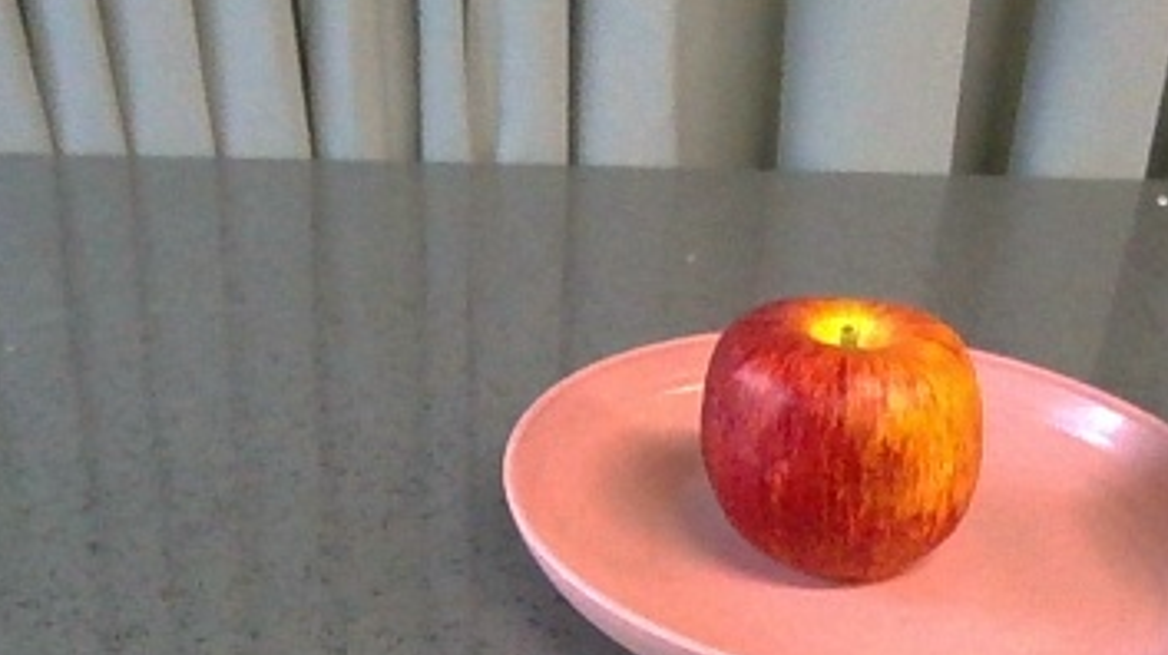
> How far should the jaws open to grab the apple? Answer in a sentence.
Measured across, the apple comes to 6.8 centimetres.
> what depth is the apple at
Answer in a sentence.
The distance between the lens and the apple is 31.0 centimetres.
> Work out how far the plate is from the camera's viewpoint. Answer in a sentence.
Seen from the camera, the plate lies at a depth of 33.5 centimetres.
